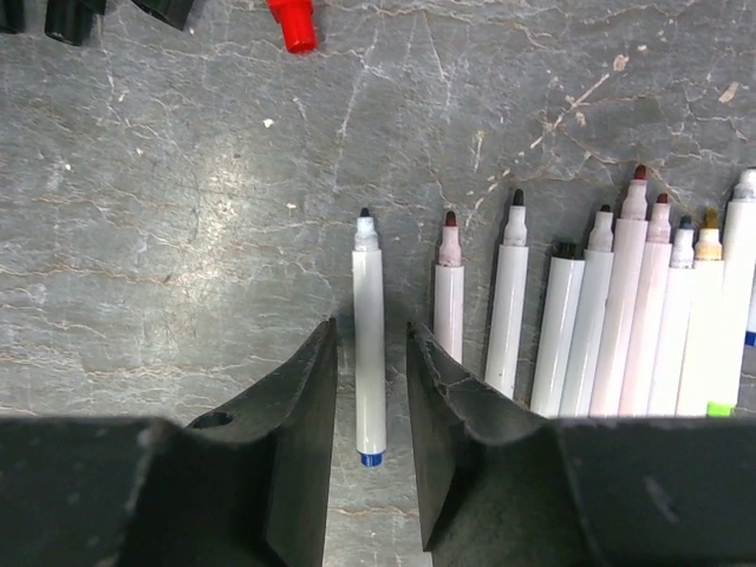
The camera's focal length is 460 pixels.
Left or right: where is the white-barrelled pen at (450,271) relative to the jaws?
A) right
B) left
A) right
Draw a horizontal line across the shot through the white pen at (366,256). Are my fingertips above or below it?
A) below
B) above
A) below
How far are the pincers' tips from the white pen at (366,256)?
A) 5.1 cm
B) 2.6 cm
B) 2.6 cm
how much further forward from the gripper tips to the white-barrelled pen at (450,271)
1.2 cm
